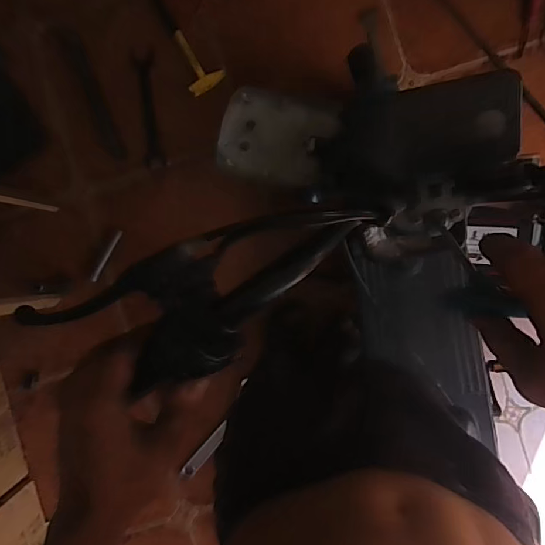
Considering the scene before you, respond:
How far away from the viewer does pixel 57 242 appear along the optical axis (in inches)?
46.98

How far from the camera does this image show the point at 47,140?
3.861ft

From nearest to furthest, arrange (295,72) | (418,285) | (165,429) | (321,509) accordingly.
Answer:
(165,429) → (321,509) → (418,285) → (295,72)

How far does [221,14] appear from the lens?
112.8cm

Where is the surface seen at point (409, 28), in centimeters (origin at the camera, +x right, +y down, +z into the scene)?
(37.0, -65.9, 115.4)

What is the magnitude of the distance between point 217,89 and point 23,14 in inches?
21.92

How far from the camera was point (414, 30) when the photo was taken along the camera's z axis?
1155 millimetres

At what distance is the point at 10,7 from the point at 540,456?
1.917m

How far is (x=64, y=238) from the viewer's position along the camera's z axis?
1.197 metres

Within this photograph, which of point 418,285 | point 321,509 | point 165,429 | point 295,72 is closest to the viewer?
point 165,429

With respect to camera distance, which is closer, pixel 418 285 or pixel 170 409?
pixel 170 409

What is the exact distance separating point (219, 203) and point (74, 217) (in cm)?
40.5

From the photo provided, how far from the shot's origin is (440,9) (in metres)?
1.148

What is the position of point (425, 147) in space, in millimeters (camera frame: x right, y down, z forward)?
(154, -126, 432)

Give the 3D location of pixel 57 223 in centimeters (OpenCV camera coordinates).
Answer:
(-60.0, -13.7, 119.3)

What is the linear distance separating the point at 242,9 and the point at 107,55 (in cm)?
37.5

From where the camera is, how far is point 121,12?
1.121 m

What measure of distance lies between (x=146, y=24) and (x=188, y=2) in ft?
0.410

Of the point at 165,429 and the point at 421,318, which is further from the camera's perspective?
the point at 421,318

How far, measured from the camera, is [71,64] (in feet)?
3.718

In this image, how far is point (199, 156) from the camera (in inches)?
46.93

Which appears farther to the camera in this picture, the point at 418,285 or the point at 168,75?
the point at 168,75

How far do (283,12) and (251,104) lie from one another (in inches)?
17.29
